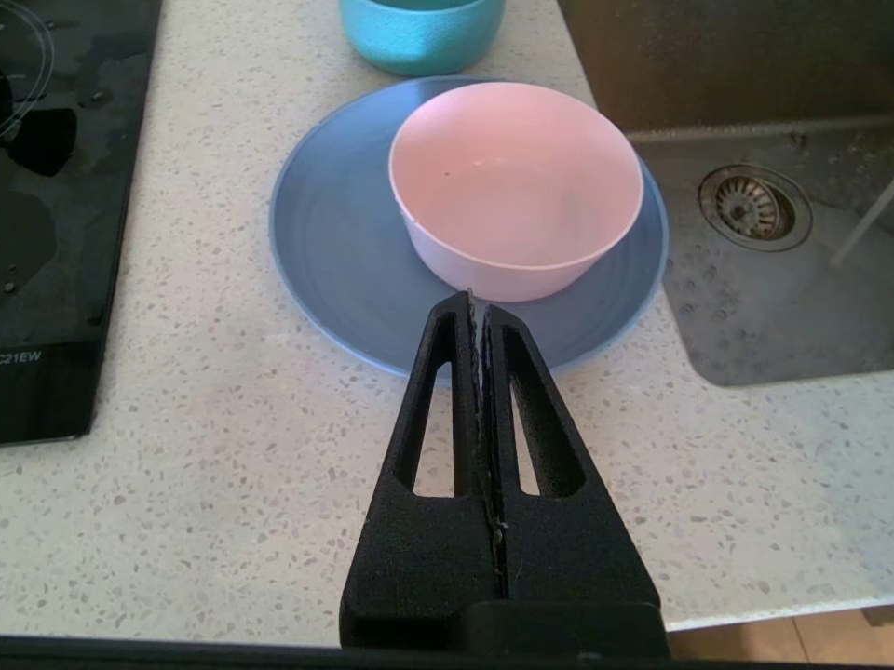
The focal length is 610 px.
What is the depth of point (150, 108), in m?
0.375
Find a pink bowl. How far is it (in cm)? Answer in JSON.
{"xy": [516, 173], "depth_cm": 33.3}
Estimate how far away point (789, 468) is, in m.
0.273
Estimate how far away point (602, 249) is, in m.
0.255
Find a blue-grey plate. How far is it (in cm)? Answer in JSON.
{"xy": [362, 285], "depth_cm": 30.4}
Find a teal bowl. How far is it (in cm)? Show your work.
Pixel: (421, 38)
Opposite edges: (348, 38), (494, 38)
Size in pixels = 494 - 348 = 146 px
True size ≈ 9.2 cm
Distance from the camera = focal length * true size / size in pixels = 610 * 9.2 / 146 = 38.4 cm
